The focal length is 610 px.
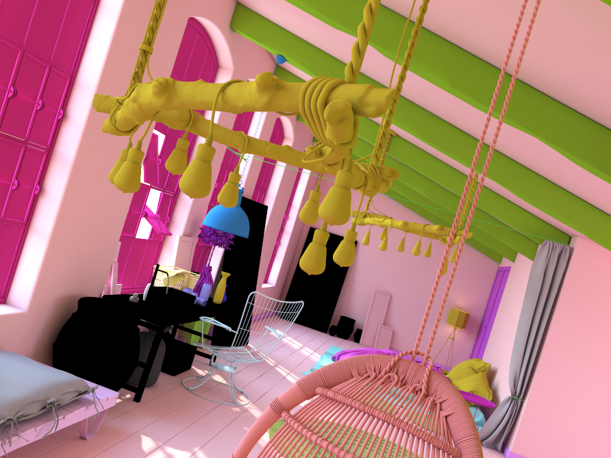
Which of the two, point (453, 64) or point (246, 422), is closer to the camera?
point (453, 64)

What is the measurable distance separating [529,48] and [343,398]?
2769 mm

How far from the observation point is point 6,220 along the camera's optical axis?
4.39 m

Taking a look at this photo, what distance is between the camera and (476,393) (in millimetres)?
9138

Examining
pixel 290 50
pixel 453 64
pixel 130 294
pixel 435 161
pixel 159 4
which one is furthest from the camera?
pixel 435 161

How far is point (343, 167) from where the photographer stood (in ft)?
7.64

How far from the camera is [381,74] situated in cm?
602

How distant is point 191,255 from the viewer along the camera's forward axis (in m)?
7.38

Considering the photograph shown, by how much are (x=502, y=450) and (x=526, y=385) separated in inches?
36.4

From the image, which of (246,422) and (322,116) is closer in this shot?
(322,116)

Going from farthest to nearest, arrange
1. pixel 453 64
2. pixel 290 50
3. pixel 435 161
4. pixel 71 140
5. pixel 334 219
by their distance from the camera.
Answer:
pixel 435 161 > pixel 290 50 > pixel 71 140 > pixel 453 64 > pixel 334 219

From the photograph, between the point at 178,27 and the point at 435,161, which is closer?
the point at 178,27

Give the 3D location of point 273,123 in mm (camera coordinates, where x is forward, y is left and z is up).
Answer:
(9418, 492, 1627)

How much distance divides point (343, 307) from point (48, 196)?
9957 mm

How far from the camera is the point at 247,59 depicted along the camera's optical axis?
7.53 metres

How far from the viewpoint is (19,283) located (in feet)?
15.2

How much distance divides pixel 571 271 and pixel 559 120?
3.98m

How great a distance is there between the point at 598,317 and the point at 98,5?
6.49 m

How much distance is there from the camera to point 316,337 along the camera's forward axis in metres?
12.5

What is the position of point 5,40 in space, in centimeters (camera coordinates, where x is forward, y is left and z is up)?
(388, 191, 120)

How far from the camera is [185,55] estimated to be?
6.38 meters

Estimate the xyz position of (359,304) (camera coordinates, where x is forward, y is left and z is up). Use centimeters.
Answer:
(1391, -123, -173)

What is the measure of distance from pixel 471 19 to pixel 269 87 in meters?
2.41
